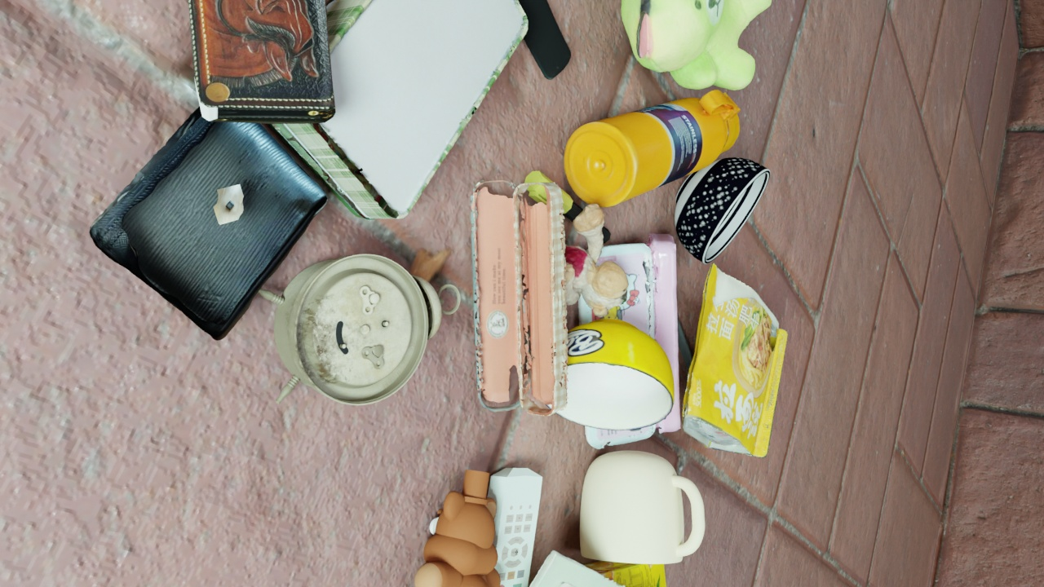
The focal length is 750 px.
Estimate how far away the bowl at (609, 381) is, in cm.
66.2
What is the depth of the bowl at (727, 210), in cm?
82.0
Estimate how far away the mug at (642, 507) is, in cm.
71.1
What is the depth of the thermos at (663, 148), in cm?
72.8
